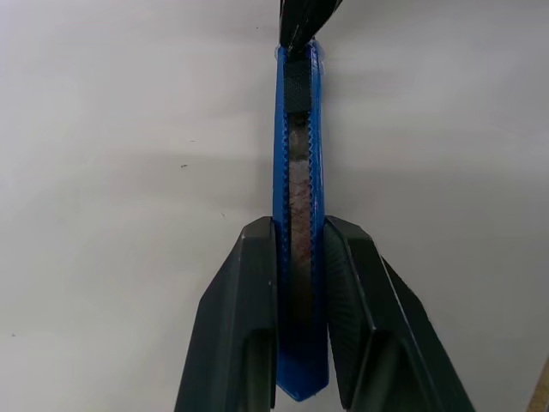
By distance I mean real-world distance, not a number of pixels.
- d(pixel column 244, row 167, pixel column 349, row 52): 5.3 cm
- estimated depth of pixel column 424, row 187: 10.6 cm
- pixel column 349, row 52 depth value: 11.4 cm
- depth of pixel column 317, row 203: 9.1 cm
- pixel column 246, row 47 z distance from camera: 11.9 cm
